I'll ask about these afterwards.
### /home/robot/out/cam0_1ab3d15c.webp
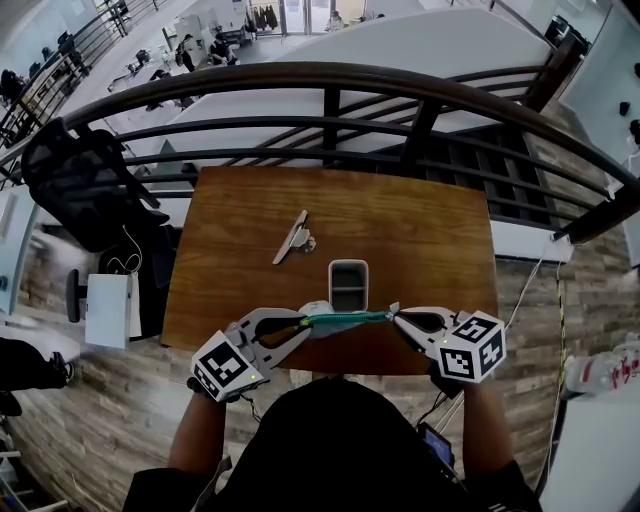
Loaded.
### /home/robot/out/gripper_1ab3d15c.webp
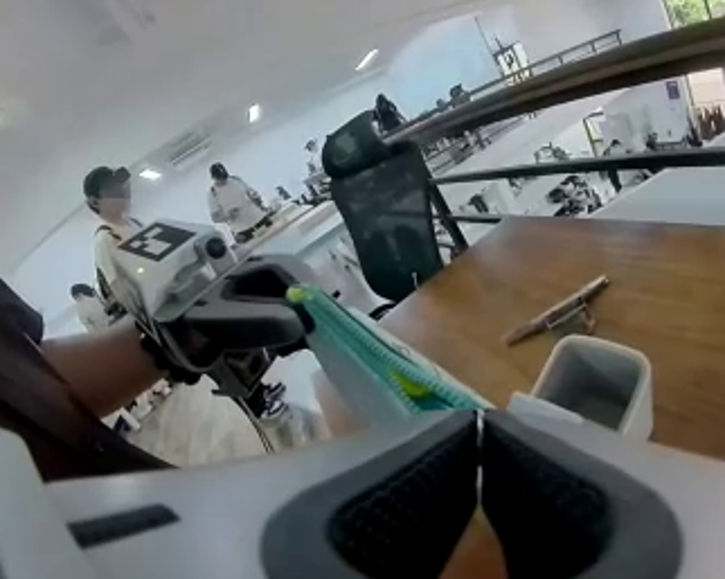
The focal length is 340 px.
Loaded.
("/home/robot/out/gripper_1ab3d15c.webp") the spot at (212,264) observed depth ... 29.5 centimeters.
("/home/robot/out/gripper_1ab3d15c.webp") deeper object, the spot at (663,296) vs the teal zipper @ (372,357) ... The spot at (663,296).
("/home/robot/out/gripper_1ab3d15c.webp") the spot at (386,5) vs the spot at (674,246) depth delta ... 355.5 centimeters.
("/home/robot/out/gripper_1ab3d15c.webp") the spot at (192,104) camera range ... 411.9 centimeters.
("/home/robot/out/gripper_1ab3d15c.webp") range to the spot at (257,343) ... 24.5 centimeters.
